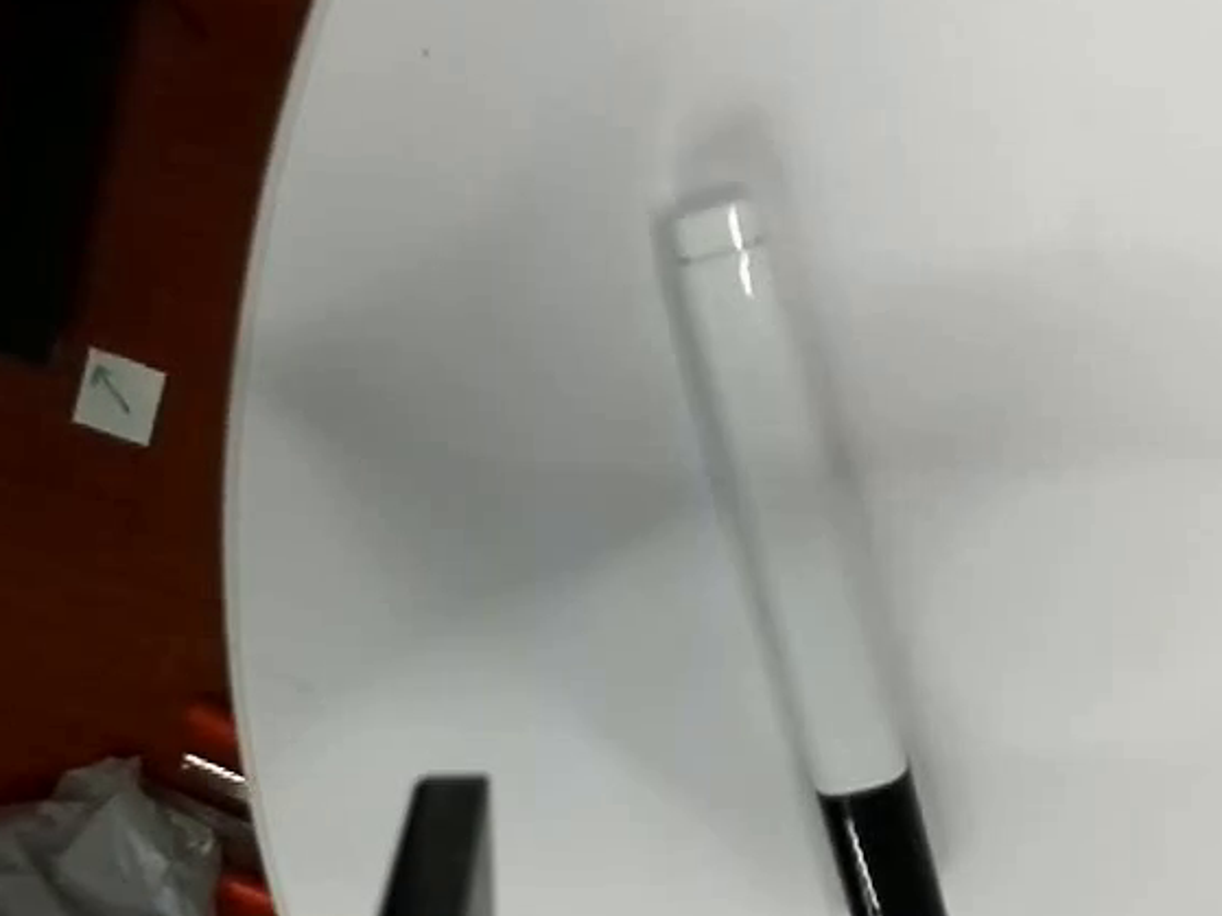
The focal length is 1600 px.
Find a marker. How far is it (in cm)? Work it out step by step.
Position in the image: (755, 396)
Edges: (752, 592), (857, 561)
Apparent size = sqrt((857 - 752)**2 + (592 - 561)**2) = 109 px
Actual size ~ 1.9 cm
Distance from the camera = focal length * actual size / apparent size = 1600 * 1.9 / 109 = 27.9 cm
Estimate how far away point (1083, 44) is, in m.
0.25
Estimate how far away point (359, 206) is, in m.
0.26
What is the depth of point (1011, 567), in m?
0.29
